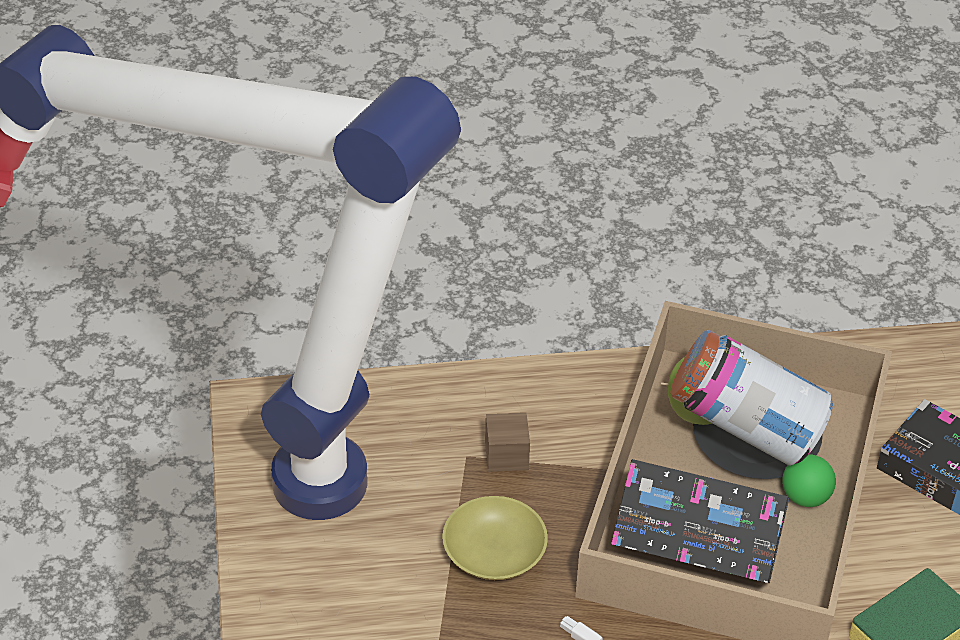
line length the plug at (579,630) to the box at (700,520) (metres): 0.17
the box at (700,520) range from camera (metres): 2.05
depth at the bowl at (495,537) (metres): 2.13
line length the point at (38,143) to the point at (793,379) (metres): 2.21
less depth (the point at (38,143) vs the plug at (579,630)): plug at (579,630)
